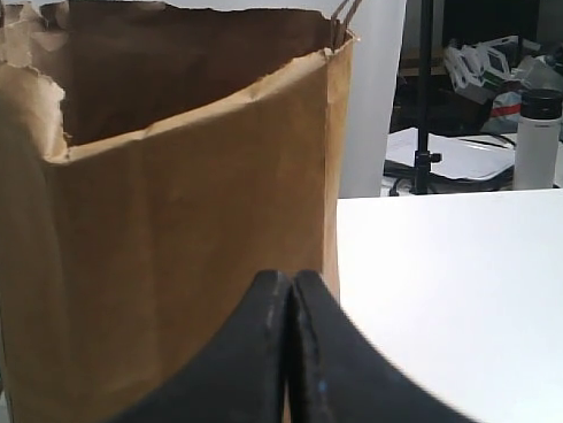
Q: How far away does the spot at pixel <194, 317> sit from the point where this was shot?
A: Close to 22.6 centimeters.
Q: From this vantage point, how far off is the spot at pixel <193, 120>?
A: 19.5 centimeters or so.
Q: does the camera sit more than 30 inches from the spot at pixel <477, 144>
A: yes
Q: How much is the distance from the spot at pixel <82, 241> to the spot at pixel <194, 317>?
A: My estimate is 5.6 centimeters.
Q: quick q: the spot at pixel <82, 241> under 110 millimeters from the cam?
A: no
